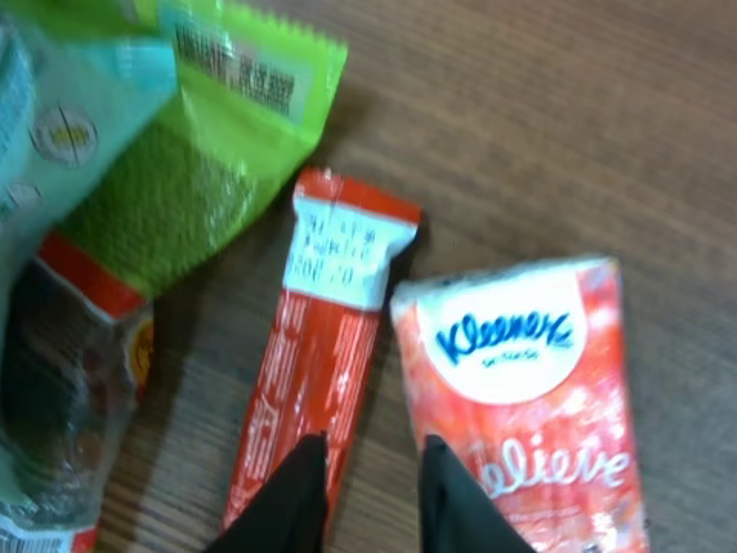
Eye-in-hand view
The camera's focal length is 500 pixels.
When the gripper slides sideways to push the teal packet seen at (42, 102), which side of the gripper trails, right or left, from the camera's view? right
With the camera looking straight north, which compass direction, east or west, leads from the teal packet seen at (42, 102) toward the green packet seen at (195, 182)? east
